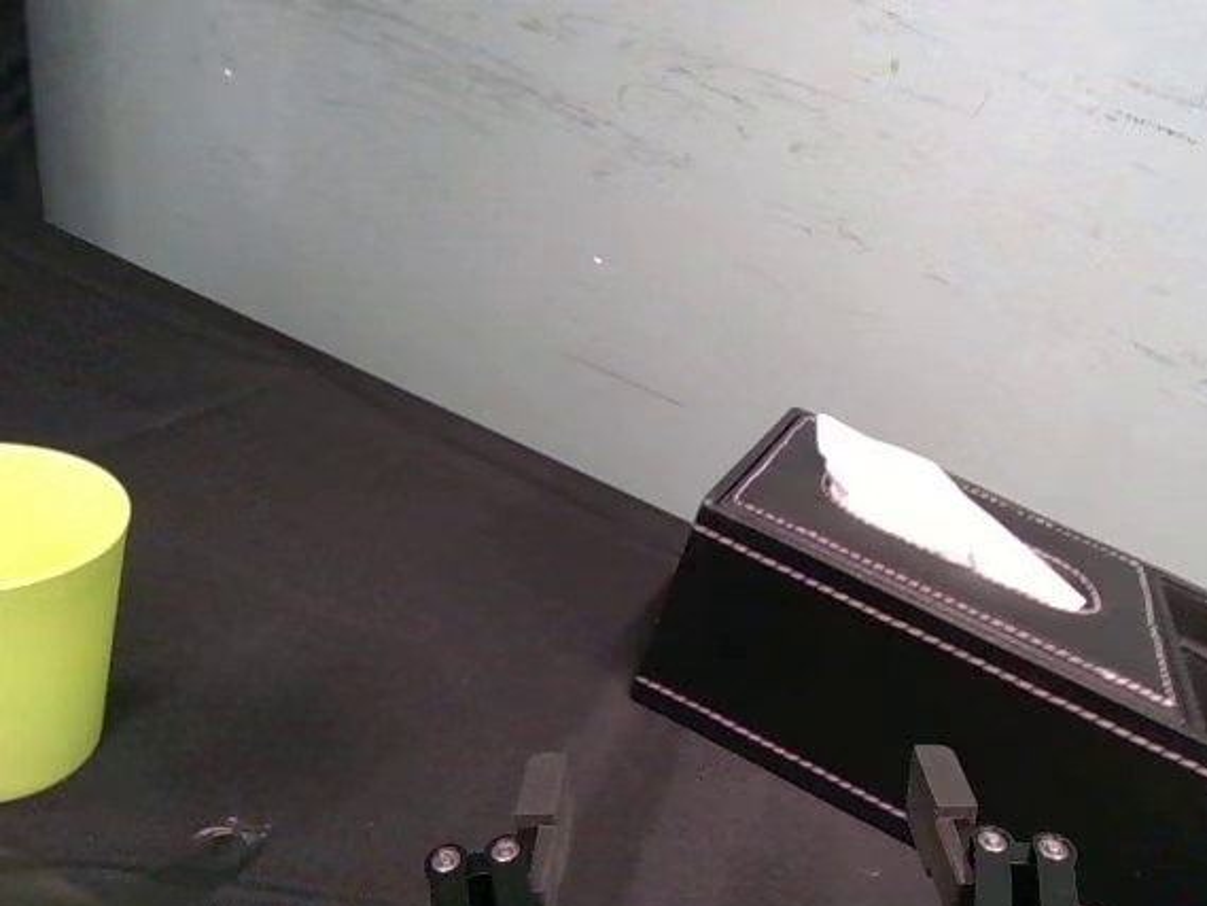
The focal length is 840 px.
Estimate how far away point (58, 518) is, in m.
0.231
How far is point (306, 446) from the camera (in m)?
0.415
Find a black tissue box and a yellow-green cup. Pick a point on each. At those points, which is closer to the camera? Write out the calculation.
Black tissue box: at (932, 618), depth ≈ 27.3 cm
Yellow-green cup: at (45, 618), depth ≈ 19.7 cm
Comparison: 19.7 < 27.3
Answer: yellow-green cup
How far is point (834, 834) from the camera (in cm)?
30.9
